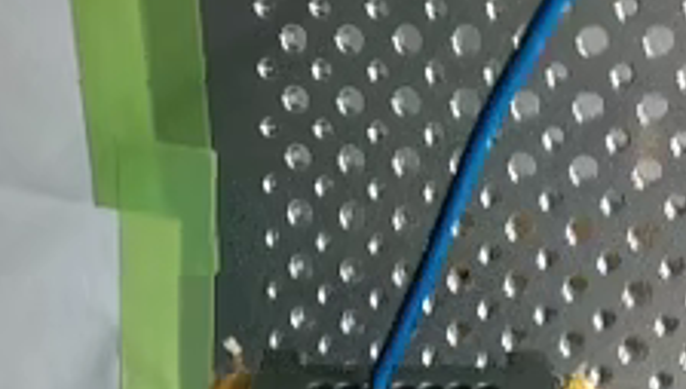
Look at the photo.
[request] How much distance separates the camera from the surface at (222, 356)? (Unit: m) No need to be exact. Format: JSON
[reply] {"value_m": 0.36}
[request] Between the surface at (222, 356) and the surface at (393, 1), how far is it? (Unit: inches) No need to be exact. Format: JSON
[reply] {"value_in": 6}
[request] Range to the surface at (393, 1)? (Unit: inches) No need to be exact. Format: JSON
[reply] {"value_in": 12}
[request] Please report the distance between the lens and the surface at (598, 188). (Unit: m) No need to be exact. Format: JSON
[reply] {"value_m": 0.30}
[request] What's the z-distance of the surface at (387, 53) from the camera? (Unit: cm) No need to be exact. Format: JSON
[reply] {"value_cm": 31}
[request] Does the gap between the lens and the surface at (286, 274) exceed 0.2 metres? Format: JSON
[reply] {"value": true}
